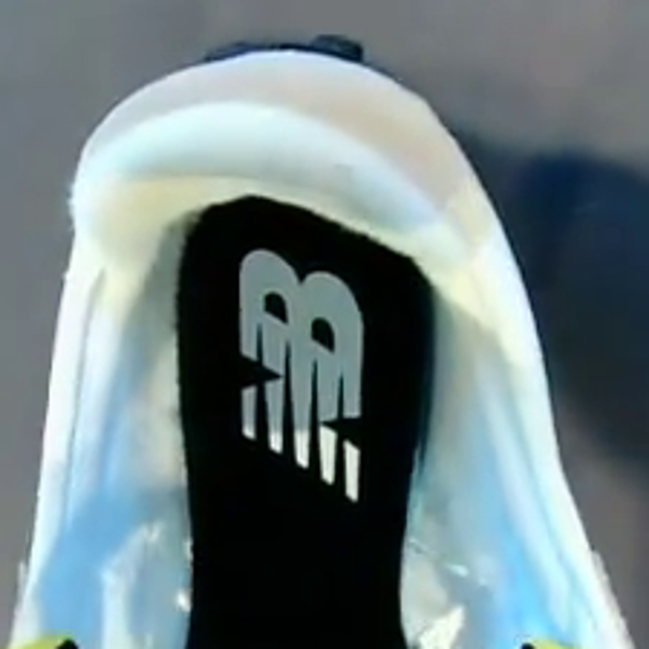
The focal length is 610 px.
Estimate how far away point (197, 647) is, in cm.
15.9
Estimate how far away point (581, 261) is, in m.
0.168
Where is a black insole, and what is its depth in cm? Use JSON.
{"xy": [301, 549], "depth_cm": 15.1}
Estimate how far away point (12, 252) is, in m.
0.183
